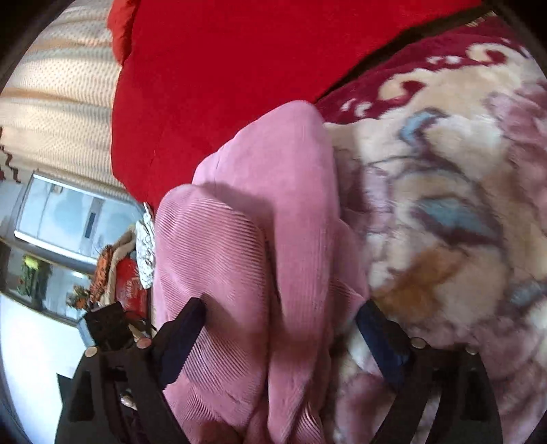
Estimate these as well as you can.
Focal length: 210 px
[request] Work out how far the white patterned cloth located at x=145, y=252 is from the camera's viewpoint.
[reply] Its depth is about 788 mm.
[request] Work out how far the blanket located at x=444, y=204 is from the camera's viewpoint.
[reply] Its depth is about 82 mm.
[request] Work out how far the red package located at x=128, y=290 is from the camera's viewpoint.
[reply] Its depth is about 805 mm.
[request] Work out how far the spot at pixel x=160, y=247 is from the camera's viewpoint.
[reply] Its depth is about 132 mm.
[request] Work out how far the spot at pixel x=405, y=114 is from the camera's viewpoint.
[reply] Its depth is about 110 mm.
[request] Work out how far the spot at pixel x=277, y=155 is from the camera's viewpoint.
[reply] Its depth is about 105 mm.
